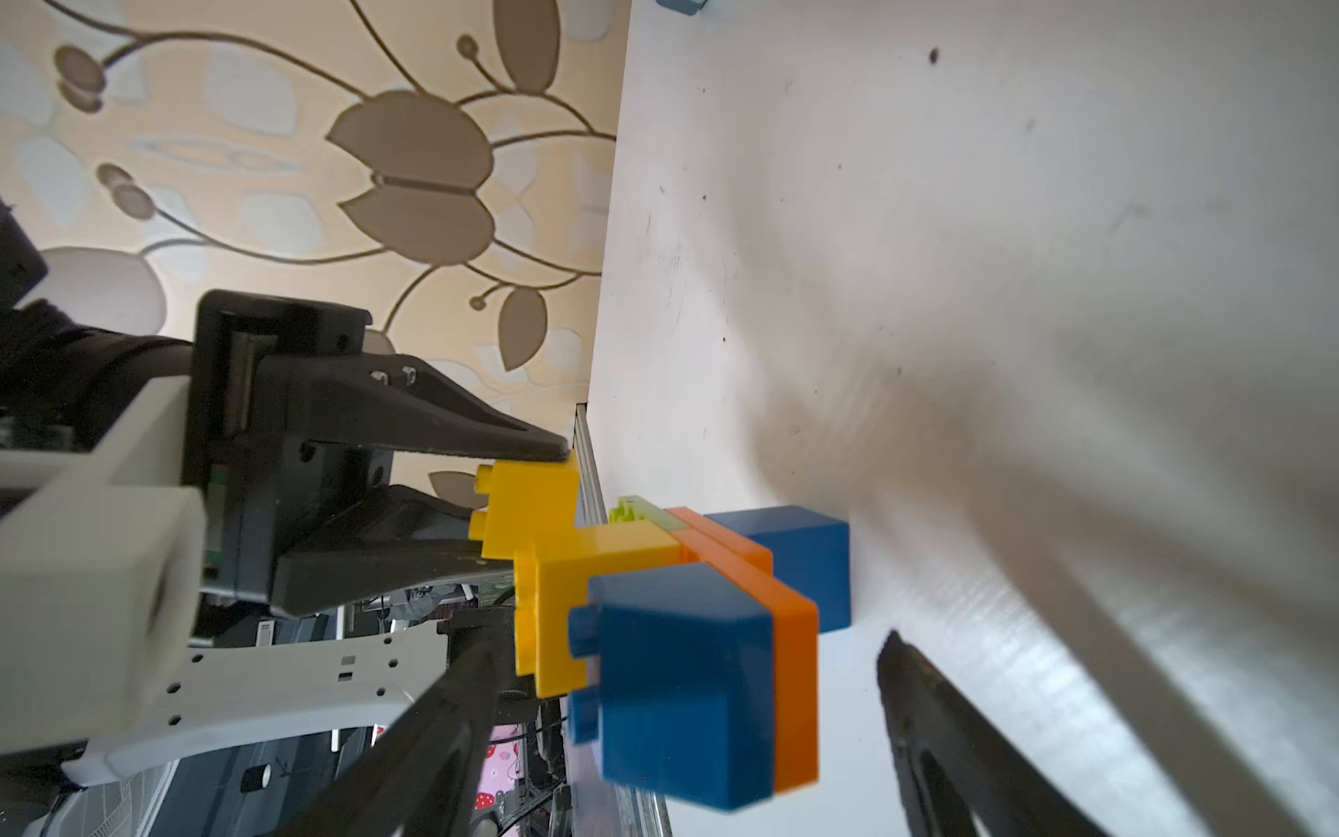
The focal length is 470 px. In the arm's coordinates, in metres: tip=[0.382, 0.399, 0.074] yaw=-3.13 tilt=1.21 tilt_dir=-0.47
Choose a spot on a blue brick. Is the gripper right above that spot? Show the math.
Blue brick: pixel (806, 538)
Going straight down, the gripper lands at: (922, 622)
Offset right in the image ≈ -0.031 m
Offset up in the image ≈ 0.014 m
Image right, in the arm's axes = (cos(yaw), sin(yaw)) = (cos(-3.13), sin(-3.13)) = (-1.000, -0.012)
Image up, in the arm's axes = (-sin(yaw), cos(yaw)) = (0.012, -1.000)
Move = offset right × image right + offset up × image up = -0.031 × (-1.000, -0.012) + 0.014 × (0.012, -1.000) = (0.031, -0.014) m
Goal = tip + move = (0.382, 0.399) + (0.031, -0.014) = (0.413, 0.385) m
Length of the move = √(0.031² + (-0.014)²) = 0.034 m
Lined up (within 0.02 m)? 0.034 ≥ 0.02, so no
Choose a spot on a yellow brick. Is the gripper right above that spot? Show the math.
Yellow brick: pixel (648, 553)
Going straight down, the gripper lands at: (922, 622)
Offset right in the image ≈ -0.032 m
Offset up in the image ≈ 0.015 m
Image right, in the arm's axes = (cos(yaw), sin(yaw)) = (cos(-3.13), sin(-3.13)) = (-1.000, -0.012)
Image up, in the arm's axes = (-sin(yaw), cos(yaw)) = (0.012, -1.000)
Move = offset right × image right + offset up × image up = -0.032 × (-1.000, -0.012) + 0.015 × (0.012, -1.000) = (0.032, -0.015) m
Goal = tip + move = (0.382, 0.399) + (0.032, -0.015) = (0.414, 0.384) m
Length of the move = √(0.032² + (-0.015)²) = 0.035 m
Lined up (within 0.02 m)? 0.035 ≥ 0.02, so no
